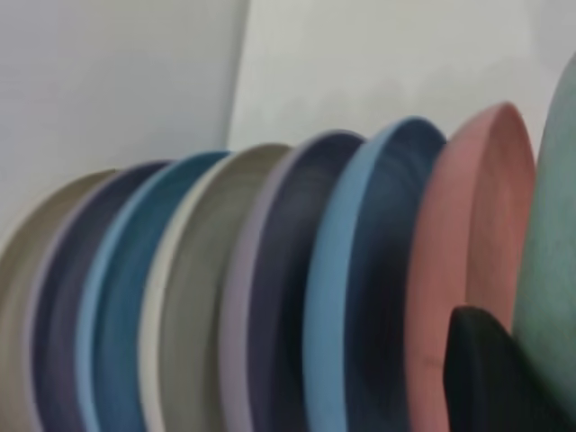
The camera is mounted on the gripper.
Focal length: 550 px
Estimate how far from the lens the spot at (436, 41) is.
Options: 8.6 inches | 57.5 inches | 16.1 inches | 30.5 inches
16.1 inches

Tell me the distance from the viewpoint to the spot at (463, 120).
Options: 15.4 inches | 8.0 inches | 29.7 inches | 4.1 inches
15.4 inches

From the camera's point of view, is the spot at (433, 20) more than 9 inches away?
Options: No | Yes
Yes

